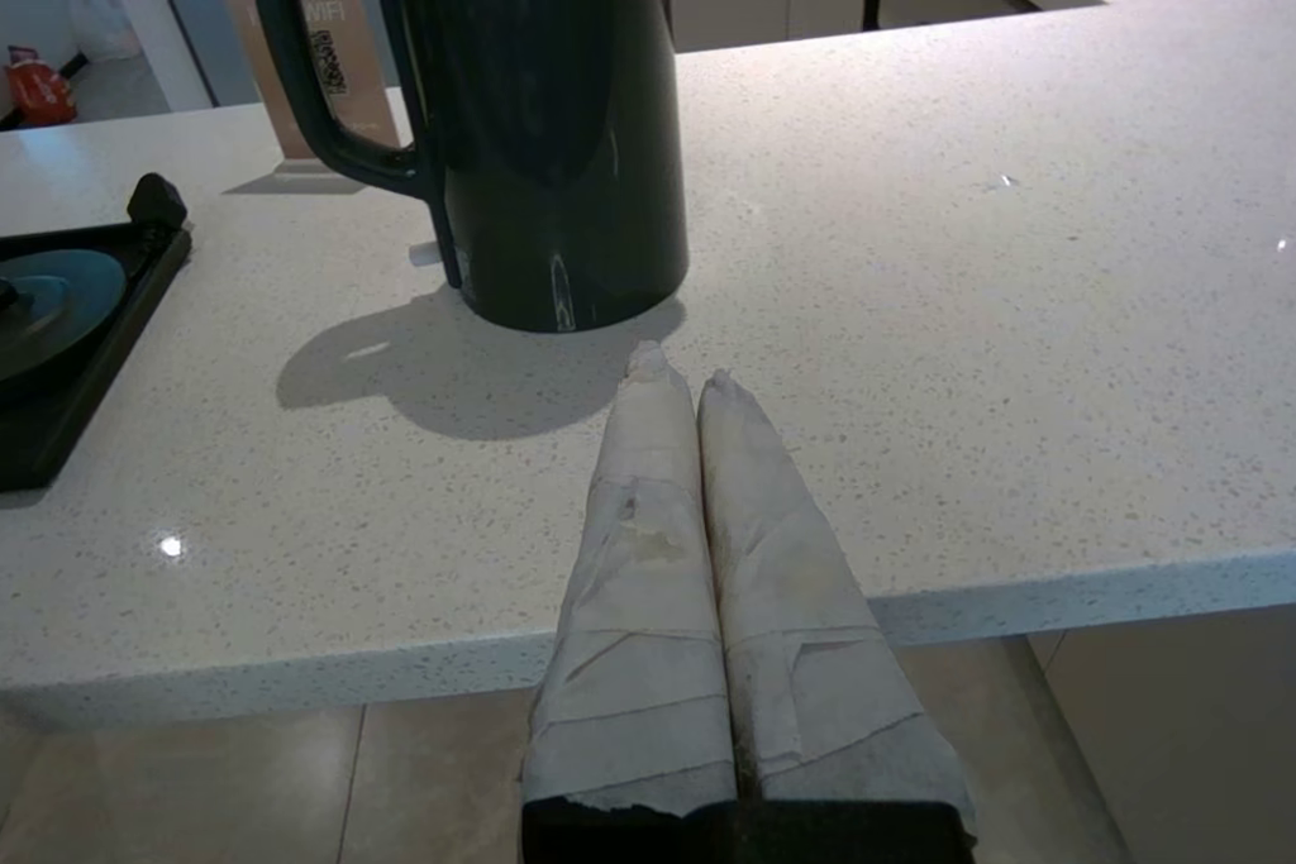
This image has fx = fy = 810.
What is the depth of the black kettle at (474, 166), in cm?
41.4
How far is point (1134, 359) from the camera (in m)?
0.39
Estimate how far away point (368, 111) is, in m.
0.59
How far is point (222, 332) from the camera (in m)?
0.47
